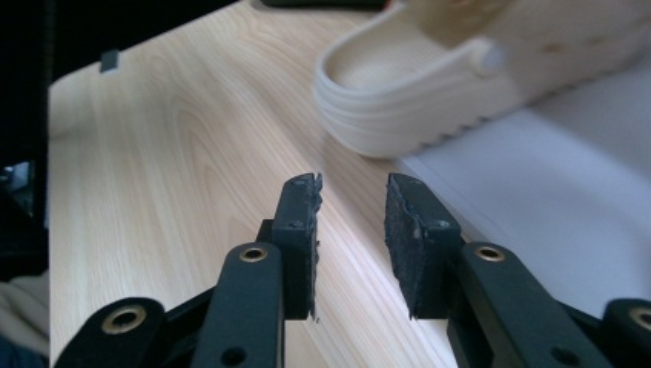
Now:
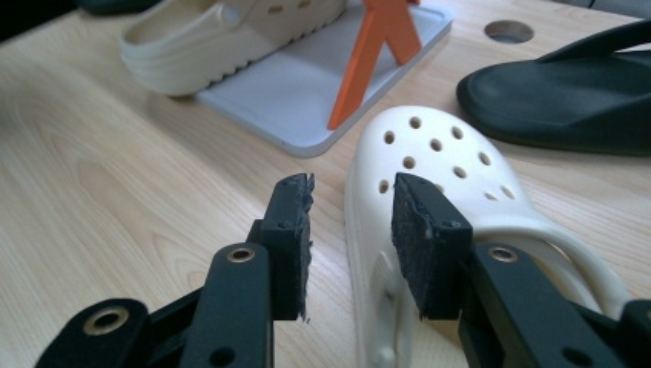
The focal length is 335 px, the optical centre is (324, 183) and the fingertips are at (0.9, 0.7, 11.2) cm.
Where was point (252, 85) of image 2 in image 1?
[475, 153]
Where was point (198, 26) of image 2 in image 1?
[438, 72]
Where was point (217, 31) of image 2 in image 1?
[460, 79]
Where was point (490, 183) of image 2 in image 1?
out of view
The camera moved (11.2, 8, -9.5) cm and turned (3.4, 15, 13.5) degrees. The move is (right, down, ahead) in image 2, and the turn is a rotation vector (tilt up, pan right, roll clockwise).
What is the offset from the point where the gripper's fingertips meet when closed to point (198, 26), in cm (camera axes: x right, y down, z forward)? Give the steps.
Same point in image 1: (438, 72)
Lens distortion: small
Corrected for the turn = (438, 72) rotated by (-3.4, -15, -13.5) degrees = (321, 86)
Shift in x = 321 − 198 = 123 px
Pixels from centre = 321 − 324 = -3 px
Depth = (focal length × move right − pixels from centre × move ahead) / shift = (335 × 11.2 − (-3) × (-9.5)) / 123 = (3752 − 28.5) / 123 = 3723.5 / 123 = 30.3 cm
Right of the camera ≈ -11.5 cm
Down from the camera ≈ -14.3 cm
Offset = (right, down, depth) − fingertips = (-11.5, -14.3, 30.3) − (0.9, 0.7, 11.2) = (-12.4, -15.0, 19.1) cm
If I closed now, would that point be between the fingertips? no
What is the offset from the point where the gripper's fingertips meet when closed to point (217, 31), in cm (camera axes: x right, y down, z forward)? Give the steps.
Same point in image 1: (460, 79)
Lens distortion: small
Corrected for the turn = (460, 79) rotated by (-3.4, -15, -13.5) degrees = (342, 89)
Shift in x = 342 − 217 = 125 px
Pixels from centre = 342 − 324 = 18 px
Depth = (focal length × move right − pixels from centre × move ahead) / shift = (335 × 11.2 − 18 × (-9.5)) / 125 = (3752 − (-171)) / 125 = 3923 / 125 = 31.4 cm
Right of the camera ≈ -10.2 cm
Down from the camera ≈ -14.4 cm
Offset = (right, down, depth) − fingertips = (-10.2, -14.4, 31.4) − (0.9, 0.7, 11.2) = (-11.1, -15.1, 20.2) cm
If I closed now, would that point be between the fingertips? no
